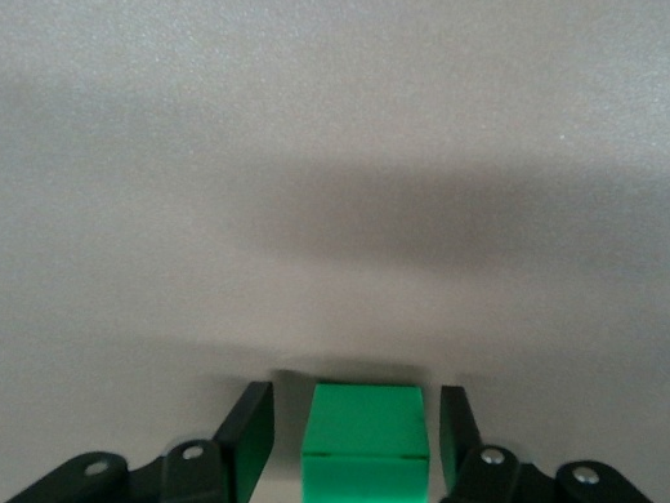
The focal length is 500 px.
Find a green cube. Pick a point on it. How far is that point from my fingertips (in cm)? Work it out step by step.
Where the fingertips would meet: pixel (355, 431), depth: about 16.4 cm
Green cube: pixel (366, 443), depth: about 13.3 cm
Ahead = object depth - fingertip depth = 13.3 - 16.4 = -3.1 cm
Right of the fingertips: about 0.5 cm
Down from the fingertips: about -0.9 cm
Total distance = sqrt(ahead^2 + right^2 + down^2) = sqrt((-3.1)^2 + 0.5^2 + (-0.9)^2) = 3.3 cm
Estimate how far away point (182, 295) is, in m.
0.150
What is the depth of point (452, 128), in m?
0.138
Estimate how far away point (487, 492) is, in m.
0.099
